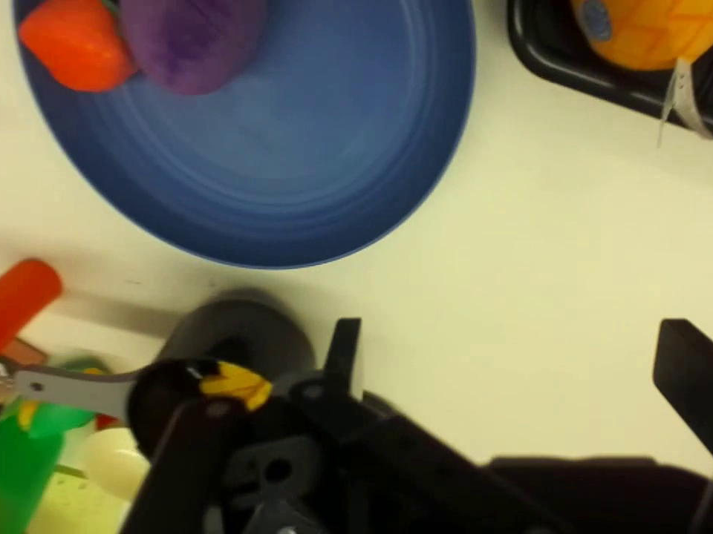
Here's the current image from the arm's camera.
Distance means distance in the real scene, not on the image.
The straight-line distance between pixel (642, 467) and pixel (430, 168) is 26.0 centimetres.
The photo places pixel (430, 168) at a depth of 33.4 centimetres.
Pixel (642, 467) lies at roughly 9.2 centimetres from the camera.
